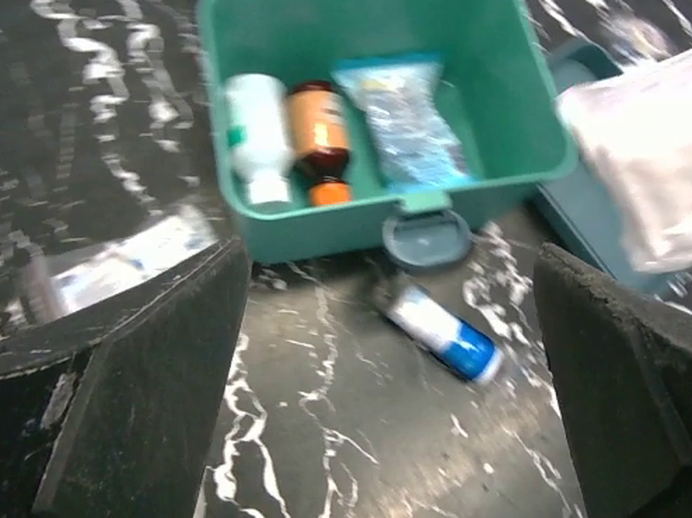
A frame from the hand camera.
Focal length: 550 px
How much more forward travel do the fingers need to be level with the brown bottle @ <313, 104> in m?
0.227 m.
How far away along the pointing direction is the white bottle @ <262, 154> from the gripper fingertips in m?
0.183 m.
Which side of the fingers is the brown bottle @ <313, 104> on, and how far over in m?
Left 0.060 m.
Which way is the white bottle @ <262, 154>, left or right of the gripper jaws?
Left.
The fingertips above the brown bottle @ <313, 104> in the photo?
No.
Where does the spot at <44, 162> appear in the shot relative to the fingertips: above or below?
Above.
